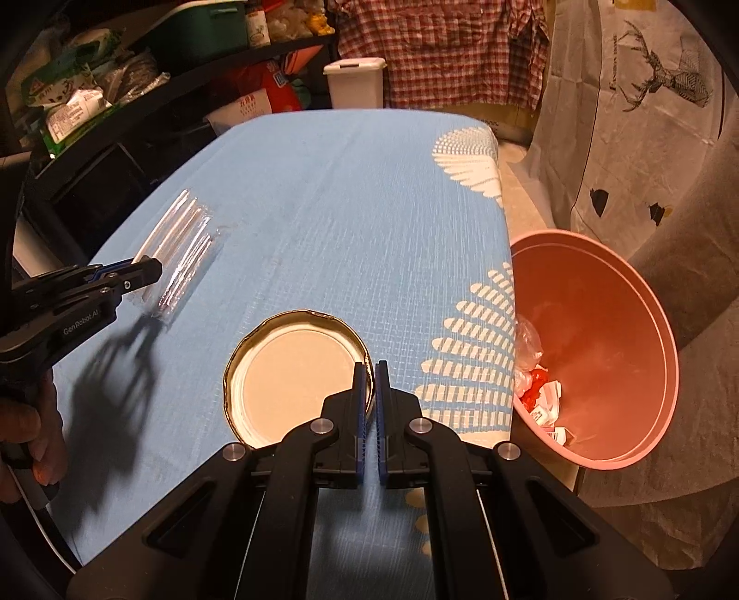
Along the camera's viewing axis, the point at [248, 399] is 13.0 centimeters out.
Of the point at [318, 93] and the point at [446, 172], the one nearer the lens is the point at [446, 172].
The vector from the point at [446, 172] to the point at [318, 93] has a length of 105.0 centimeters.
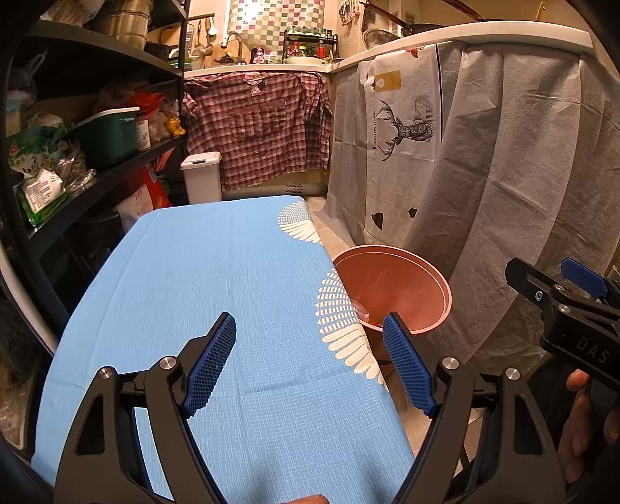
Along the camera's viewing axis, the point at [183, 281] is 35.1 centimeters out.
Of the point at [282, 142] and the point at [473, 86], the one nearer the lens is the point at [473, 86].
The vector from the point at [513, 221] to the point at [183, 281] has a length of 57.9 centimeters.
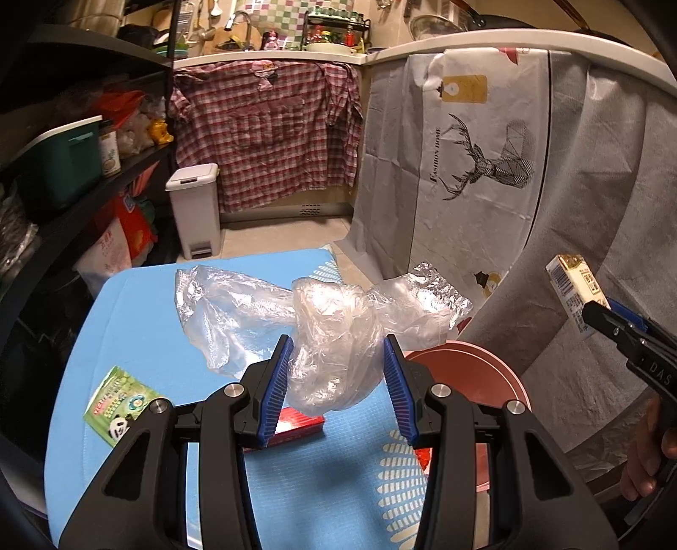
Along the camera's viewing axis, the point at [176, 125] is 78.6 centimeters out.
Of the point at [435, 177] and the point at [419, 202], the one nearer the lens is the point at [435, 177].
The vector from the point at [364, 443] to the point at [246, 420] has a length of 21.5 centimeters.
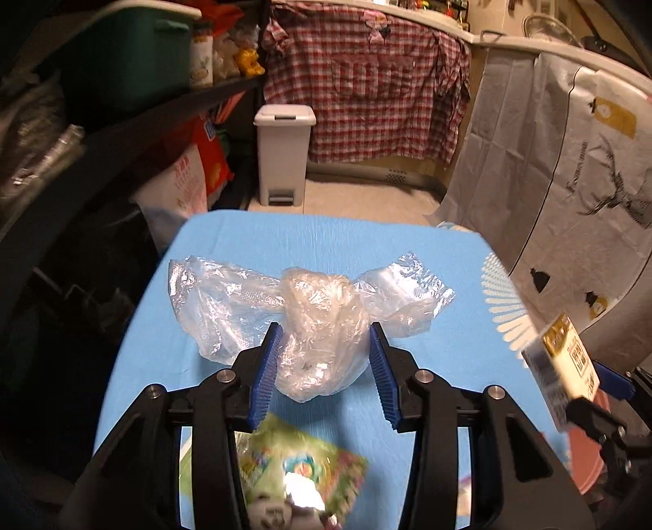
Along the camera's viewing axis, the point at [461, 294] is 27.1 centimeters out.
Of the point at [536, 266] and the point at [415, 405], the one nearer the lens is the point at [415, 405].
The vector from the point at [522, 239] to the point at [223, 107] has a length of 87.1 centimeters.
